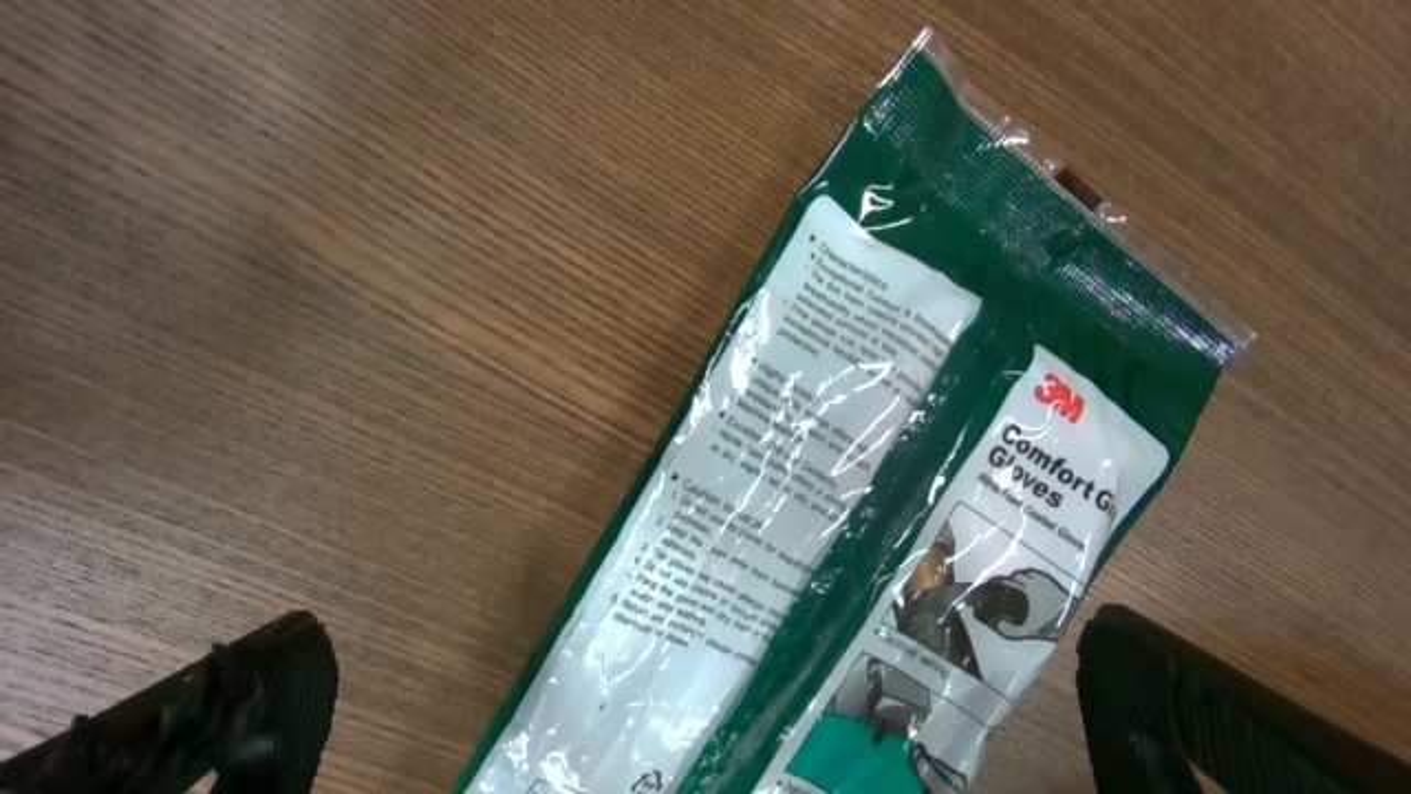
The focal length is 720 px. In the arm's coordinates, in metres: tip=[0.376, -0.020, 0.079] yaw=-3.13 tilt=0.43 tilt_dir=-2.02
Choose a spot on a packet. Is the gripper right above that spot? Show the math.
Packet: at (909, 470)
Where the gripper would land: (637, 517)
Offset right in the picture: about 0.070 m
Offset up in the picture: about 0.009 m
Picture right, in the arm's axes = (cos(yaw), sin(yaw)) = (cos(-3.13), sin(-3.13)) = (-1.000, -0.012)
Picture up, in the arm's axes = (-sin(yaw), cos(yaw)) = (0.012, -1.000)
Move = offset right * picture right + offset up * picture up = 0.070 * (-1.000, -0.012) + 0.009 * (0.012, -1.000) = (-0.070, -0.010) m
Target = tip + move = (0.376, -0.020) + (-0.070, -0.010) = (0.306, -0.030) m
Length of the move = sqrt((-0.070)^2 + (-0.010)^2) = 0.071 m
Lined up (within 0.02 m)? 0.071 >= 0.02, so no
